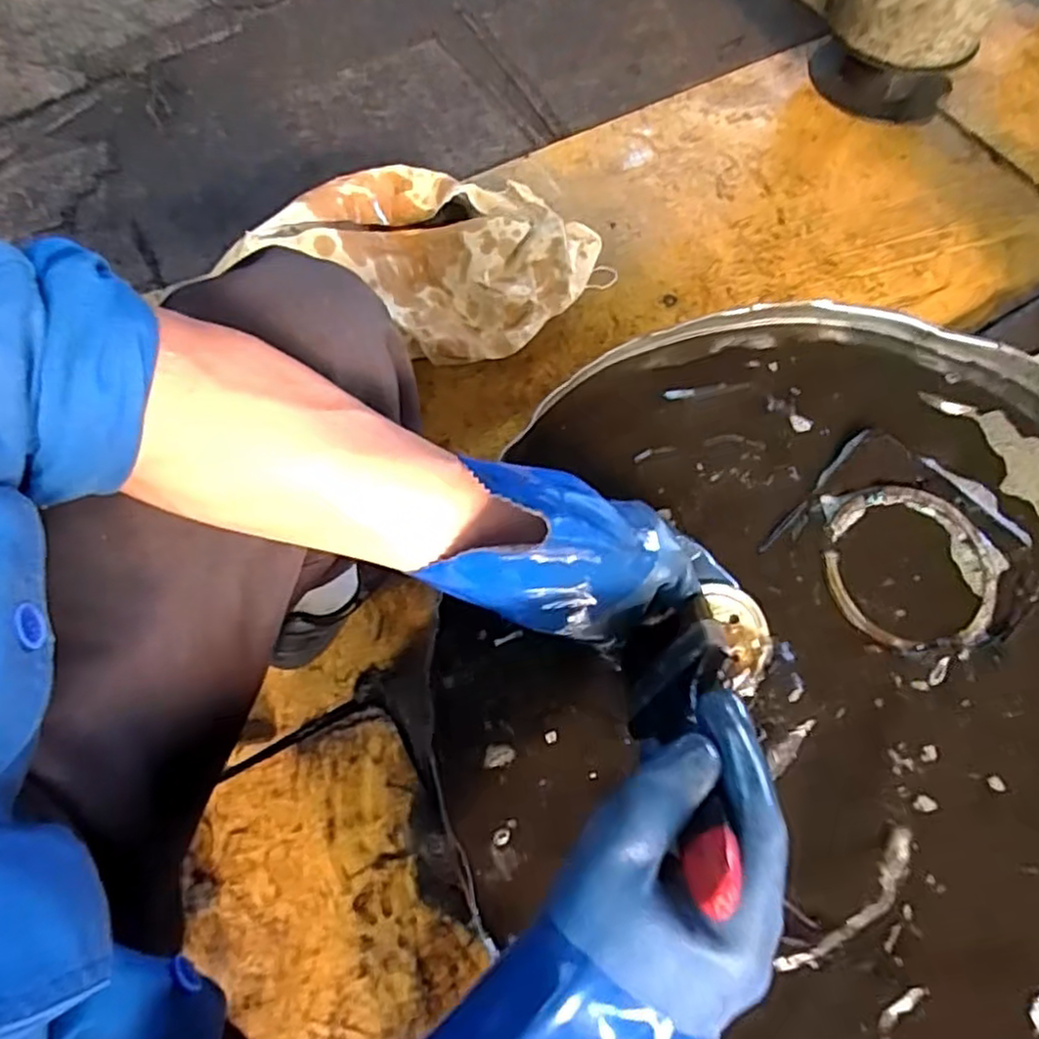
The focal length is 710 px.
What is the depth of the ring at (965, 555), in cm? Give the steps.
Edges: (822, 568), (1008, 568)
Real size ≈ 13.0 cm
Apparent size = 1008 - 822 = 186 px
Depth = focal length * real size / apparent size = 710 * 13.0 / 186 = 49.6 cm
